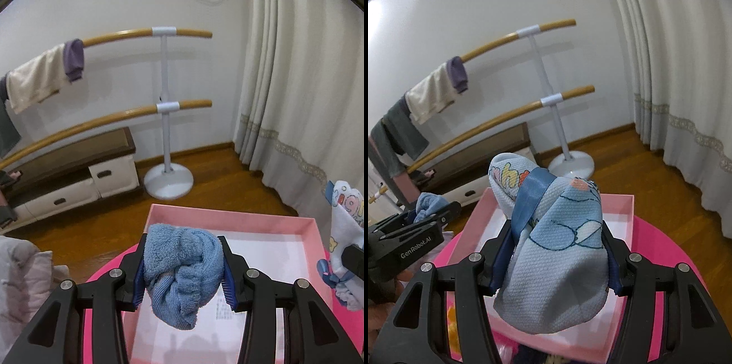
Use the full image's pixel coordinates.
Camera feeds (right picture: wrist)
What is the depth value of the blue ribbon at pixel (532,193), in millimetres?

I'd estimate 106 mm.

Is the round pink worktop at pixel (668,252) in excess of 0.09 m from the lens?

Yes.

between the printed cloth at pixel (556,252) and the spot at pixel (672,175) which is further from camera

The spot at pixel (672,175).

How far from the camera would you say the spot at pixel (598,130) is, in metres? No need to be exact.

Depth: 1.62 m.

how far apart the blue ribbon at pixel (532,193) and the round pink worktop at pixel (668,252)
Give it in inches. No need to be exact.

I get 9 in.

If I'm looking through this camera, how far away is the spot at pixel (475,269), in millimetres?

The depth is 68 mm.

